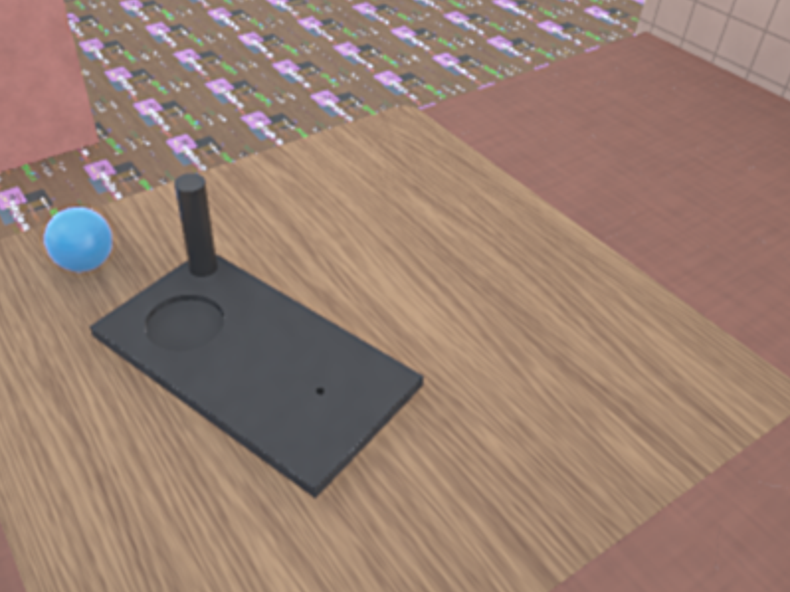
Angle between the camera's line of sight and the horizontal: 44 deg
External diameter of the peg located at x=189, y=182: 0.019m
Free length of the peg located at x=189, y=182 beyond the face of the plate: 0.070m
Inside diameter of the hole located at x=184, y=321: 0.049m
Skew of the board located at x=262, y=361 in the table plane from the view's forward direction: 57 deg
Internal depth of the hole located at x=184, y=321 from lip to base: 0.005m
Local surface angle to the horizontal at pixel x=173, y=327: 0 deg
